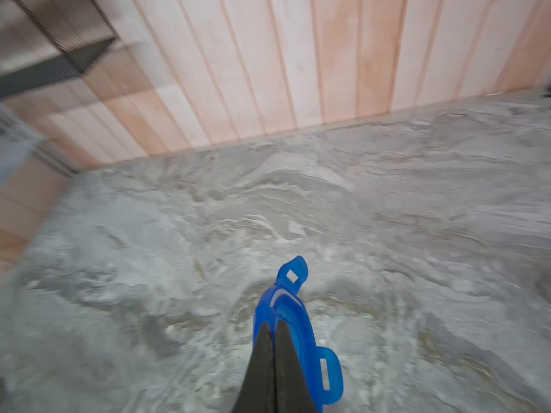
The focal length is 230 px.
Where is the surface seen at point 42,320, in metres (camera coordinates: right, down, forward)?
(-0.474, 0.217, 0.468)

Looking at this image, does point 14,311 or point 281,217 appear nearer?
point 281,217

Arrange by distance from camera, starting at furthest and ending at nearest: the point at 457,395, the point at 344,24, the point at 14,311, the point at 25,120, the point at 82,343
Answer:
1. the point at 25,120
2. the point at 14,311
3. the point at 82,343
4. the point at 344,24
5. the point at 457,395

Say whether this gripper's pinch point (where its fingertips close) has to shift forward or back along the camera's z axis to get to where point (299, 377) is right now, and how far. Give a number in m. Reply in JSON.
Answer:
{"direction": "back", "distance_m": 0.031}

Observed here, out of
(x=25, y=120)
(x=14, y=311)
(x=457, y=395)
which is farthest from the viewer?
(x=25, y=120)

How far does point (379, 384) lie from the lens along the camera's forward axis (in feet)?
0.908

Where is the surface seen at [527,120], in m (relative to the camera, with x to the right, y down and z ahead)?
(0.435, -0.139, 0.398)

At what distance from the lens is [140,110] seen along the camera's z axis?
1.763 feet

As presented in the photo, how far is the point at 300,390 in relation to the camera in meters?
0.061

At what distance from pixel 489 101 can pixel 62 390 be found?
2.952 feet

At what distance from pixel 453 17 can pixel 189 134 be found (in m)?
0.552

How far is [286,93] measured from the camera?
0.477 meters

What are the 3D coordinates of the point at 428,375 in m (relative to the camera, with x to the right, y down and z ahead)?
(0.177, 0.182, 0.270)

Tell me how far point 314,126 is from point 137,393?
0.557 m

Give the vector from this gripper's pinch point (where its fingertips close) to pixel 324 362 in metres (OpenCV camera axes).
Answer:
(0.029, 0.036, 0.040)

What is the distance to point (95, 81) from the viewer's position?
1.614 feet

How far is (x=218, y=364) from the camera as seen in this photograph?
33.6 centimetres

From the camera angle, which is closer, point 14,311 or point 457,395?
point 457,395

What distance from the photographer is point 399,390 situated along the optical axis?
27.0 cm

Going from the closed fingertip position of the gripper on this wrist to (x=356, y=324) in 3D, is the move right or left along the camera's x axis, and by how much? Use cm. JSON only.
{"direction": "right", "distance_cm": 11.0}

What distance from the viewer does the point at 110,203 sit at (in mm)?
597

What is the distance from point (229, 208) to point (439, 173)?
15.25 inches

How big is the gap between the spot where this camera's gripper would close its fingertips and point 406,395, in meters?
0.273

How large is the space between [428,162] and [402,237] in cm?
15.0

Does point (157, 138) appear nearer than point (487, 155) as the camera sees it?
No

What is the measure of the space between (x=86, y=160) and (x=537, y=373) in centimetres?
100.2

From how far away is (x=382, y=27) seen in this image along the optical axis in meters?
0.375
